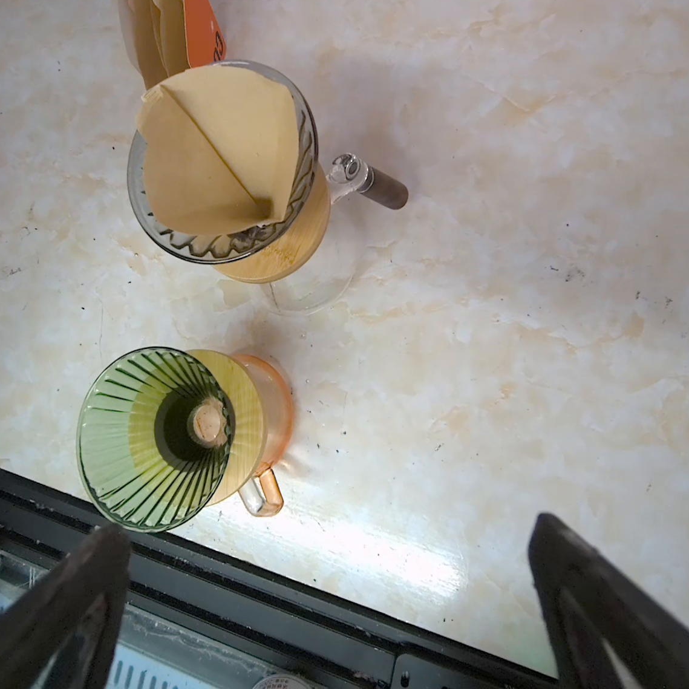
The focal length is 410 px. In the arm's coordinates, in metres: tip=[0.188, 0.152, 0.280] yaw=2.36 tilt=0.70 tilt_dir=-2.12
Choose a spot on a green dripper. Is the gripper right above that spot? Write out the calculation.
Green dripper: pixel (153, 438)
Spot straight below the gripper: (383, 436)
Offset right in the image ≈ -0.153 m
Offset up in the image ≈ 0.006 m
Image right, in the arm's axes = (cos(yaw), sin(yaw)) = (cos(2.36), sin(2.36)) = (-0.710, 0.704)
Image up, in the arm's axes = (-sin(yaw), cos(yaw)) = (-0.704, -0.710)
Move = offset right × image right + offset up × image up = -0.153 × (-0.710, 0.704) + 0.006 × (-0.704, -0.710) = (0.104, -0.112) m
Target = tip + move = (0.188, 0.152) + (0.104, -0.112) = (0.292, 0.040) m
Length of the move = √(0.104² + (-0.112)²) = 0.153 m
Lined up (within 0.02 m)? 0.153 ≥ 0.02, so no
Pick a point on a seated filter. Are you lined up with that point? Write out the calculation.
Seated filter: pixel (216, 152)
Spot straight below the gripper: (383, 436)
Offset right in the image ≈ -0.089 m
Offset up in the image ≈ 0.171 m
Image right, in the arm's axes = (cos(yaw), sin(yaw)) = (cos(2.36), sin(2.36)) = (-0.710, 0.704)
Image up, in the arm's axes = (-sin(yaw), cos(yaw)) = (-0.704, -0.710)
Move = offset right × image right + offset up × image up = -0.089 × (-0.710, 0.704) + 0.171 × (-0.704, -0.710) = (-0.057, -0.184) m
Target = tip + move = (0.188, 0.152) + (-0.057, -0.184) = (0.131, -0.032) m
Length of the move = √((-0.057)² + (-0.184)²) = 0.193 m
Lined up (within 0.02 m)? 0.193 ≥ 0.02, so no
